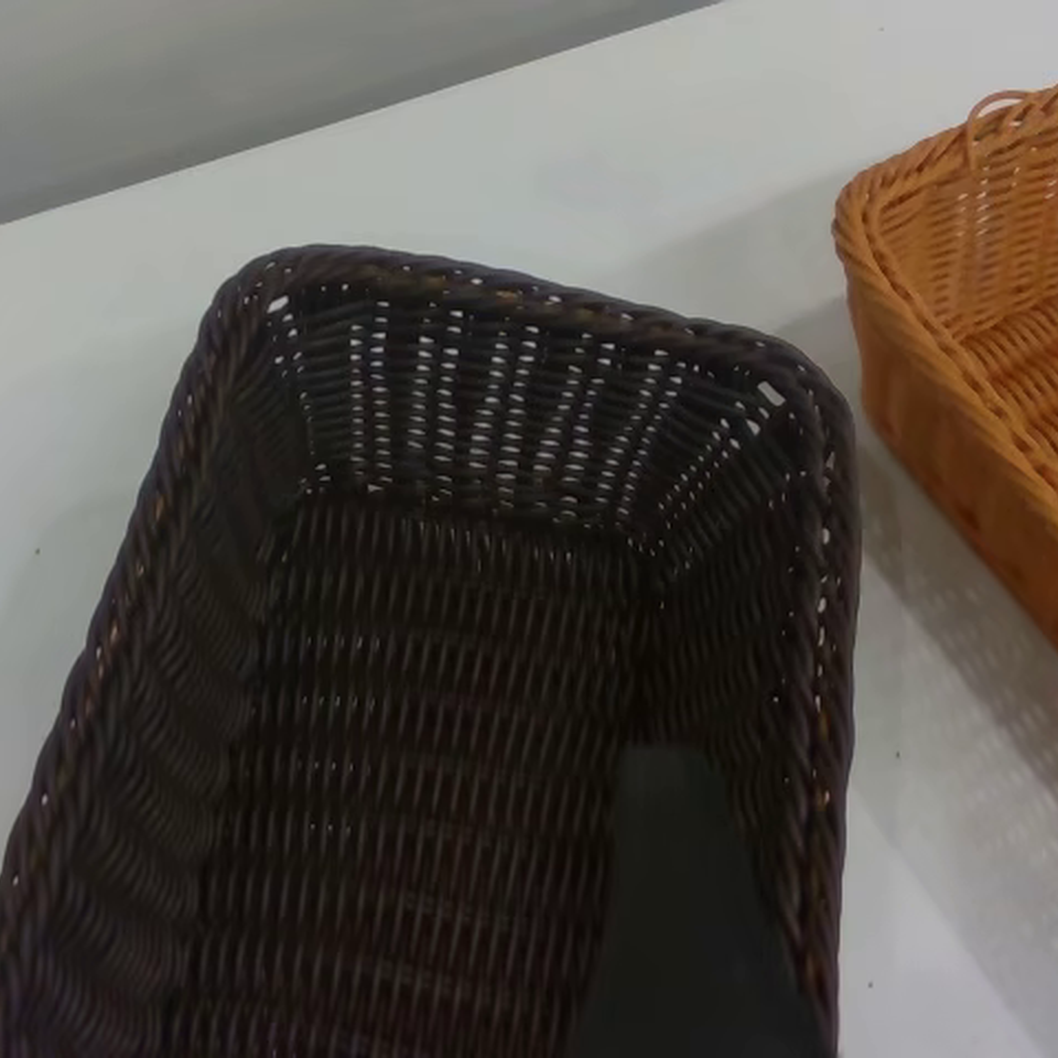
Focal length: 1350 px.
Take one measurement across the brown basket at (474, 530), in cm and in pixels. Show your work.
Physical span ≈ 21.0 cm
Opposite edges: (87, 649), (849, 680)
Span in the image = √((849 - 87)² + (680 - 649)²) = 763 px
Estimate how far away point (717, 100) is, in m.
0.64
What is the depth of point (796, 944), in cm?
34.1
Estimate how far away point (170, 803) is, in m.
0.40
